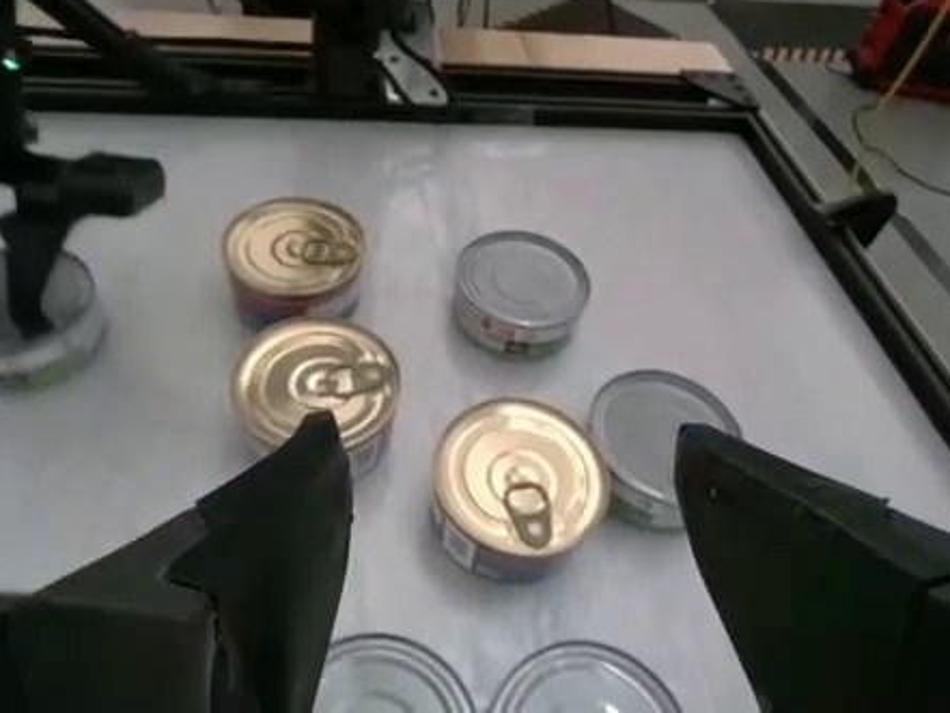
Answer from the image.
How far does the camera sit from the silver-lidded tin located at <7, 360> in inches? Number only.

14.2

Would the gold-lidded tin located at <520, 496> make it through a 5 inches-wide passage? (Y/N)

Y

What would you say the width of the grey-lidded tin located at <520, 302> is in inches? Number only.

3.2

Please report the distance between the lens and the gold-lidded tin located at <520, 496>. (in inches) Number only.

12.9

